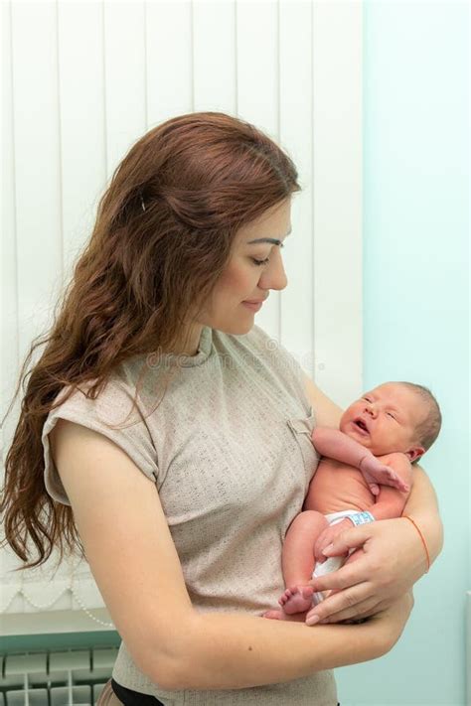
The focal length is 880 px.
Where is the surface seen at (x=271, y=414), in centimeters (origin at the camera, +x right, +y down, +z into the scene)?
(6, 11, 155)

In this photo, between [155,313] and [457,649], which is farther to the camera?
[457,649]

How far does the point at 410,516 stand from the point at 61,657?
3.93ft

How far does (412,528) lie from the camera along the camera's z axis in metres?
1.46

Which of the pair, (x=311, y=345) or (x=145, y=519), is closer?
(x=145, y=519)

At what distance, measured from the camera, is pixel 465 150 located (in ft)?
7.61

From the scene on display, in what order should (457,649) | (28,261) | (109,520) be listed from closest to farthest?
(109,520) < (28,261) < (457,649)

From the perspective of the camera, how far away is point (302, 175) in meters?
2.16

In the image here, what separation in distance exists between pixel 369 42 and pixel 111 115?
0.69m

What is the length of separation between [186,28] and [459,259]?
0.92 m

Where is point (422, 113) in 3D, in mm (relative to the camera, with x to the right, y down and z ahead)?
(486, -622, 2287)

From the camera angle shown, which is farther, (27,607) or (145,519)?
(27,607)

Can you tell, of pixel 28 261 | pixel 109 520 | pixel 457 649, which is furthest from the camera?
pixel 457 649

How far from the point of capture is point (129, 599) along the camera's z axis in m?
1.24

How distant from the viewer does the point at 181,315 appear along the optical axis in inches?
55.7

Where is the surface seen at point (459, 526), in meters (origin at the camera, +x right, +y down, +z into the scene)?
(0.61, 0.47, 2.41)

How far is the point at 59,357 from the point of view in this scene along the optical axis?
1398 mm

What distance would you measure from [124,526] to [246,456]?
10.5 inches

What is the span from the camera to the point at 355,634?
135cm

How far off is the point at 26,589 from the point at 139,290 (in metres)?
1.04

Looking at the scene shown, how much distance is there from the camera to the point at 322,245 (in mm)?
2184

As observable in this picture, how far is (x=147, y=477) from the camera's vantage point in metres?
1.31

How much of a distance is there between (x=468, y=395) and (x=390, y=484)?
0.82m
